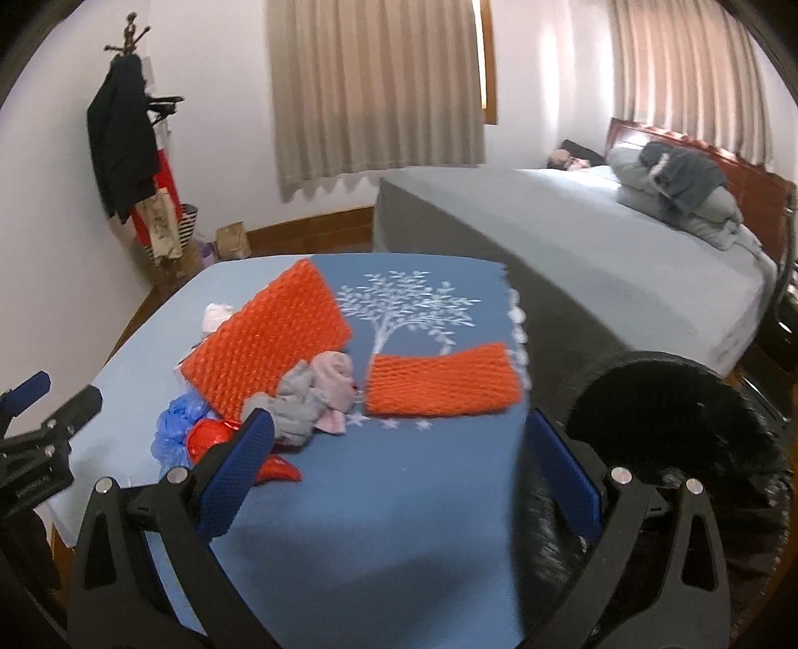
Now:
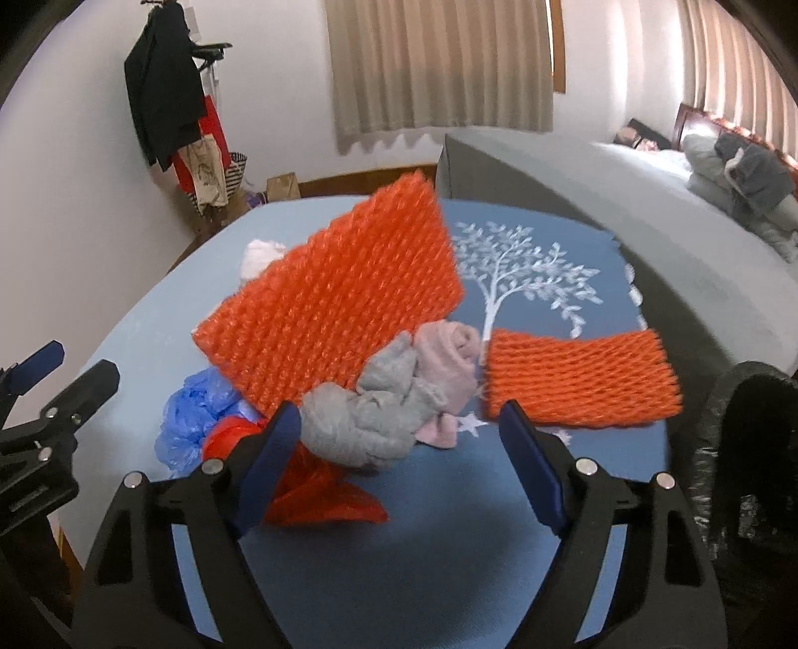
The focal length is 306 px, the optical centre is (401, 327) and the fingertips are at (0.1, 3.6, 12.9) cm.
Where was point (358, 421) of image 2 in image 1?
[273, 409]
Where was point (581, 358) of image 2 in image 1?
[439, 368]
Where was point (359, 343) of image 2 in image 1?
[279, 369]
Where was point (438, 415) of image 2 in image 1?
[329, 411]
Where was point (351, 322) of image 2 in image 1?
[273, 356]
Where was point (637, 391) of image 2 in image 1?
[482, 387]
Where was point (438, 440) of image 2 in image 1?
[333, 428]
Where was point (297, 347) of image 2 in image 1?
[241, 373]
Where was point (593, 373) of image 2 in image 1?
[447, 378]
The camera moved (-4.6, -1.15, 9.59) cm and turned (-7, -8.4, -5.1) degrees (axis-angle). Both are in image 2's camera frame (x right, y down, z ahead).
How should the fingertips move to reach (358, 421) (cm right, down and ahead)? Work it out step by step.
In image 1: (273, 409)
Lens distortion: too large to triangulate
Depth ≈ 11.8 cm
Right of the camera ≈ -1.7 cm
Down from the camera ≈ 3.8 cm
Offset = (right, down, depth) - fingertips = (-1.7, 3.8, 11.8) - (0.1, 3.6, 12.9) = (-1.8, 0.2, -1.1) cm
Between the fingers? yes
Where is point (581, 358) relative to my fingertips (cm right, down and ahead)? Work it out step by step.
In image 1: (439, 368)
Lens distortion: too large to triangulate
Depth ≈ 17.8 cm
Right of the camera ≈ 12.0 cm
Down from the camera ≈ 2.0 cm
Offset = (right, down, depth) - fingertips = (12.0, 2.0, 17.8) - (0.1, 3.6, 12.9) = (11.9, -1.6, 4.9) cm
Between the fingers? no
